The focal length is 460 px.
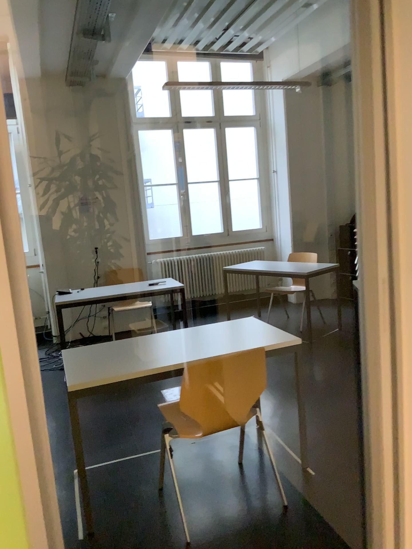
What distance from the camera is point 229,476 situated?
2461 mm

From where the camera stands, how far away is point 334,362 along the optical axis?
5.81 ft

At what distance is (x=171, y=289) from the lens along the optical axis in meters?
4.44

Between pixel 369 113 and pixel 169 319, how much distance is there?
12.0 ft

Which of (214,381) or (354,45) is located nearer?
(354,45)

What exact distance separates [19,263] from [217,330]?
1721 mm

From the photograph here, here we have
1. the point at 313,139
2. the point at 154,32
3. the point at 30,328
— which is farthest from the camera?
the point at 154,32

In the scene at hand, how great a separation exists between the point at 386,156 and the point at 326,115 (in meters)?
0.35

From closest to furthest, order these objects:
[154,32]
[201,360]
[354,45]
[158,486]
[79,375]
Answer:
[354,45] < [201,360] < [79,375] < [158,486] < [154,32]

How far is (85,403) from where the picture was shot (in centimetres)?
348

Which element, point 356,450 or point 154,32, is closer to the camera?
point 356,450

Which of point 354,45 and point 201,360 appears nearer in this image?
point 354,45

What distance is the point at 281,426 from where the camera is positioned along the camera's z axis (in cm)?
231

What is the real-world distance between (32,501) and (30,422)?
0.20m

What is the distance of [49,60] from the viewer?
14.0ft

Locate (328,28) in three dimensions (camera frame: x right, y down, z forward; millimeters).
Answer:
(413, -806, 1531)

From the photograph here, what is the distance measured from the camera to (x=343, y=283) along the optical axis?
1652mm

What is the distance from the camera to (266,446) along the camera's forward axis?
2.58 meters

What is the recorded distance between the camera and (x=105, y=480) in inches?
98.0

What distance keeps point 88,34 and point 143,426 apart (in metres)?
3.16

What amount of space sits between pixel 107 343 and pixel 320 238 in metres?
1.38

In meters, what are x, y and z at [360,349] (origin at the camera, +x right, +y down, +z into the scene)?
(0.52, 0.27, 1.53)

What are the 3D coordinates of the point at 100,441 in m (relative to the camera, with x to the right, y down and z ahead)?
(-0.66, 1.11, 2.92)
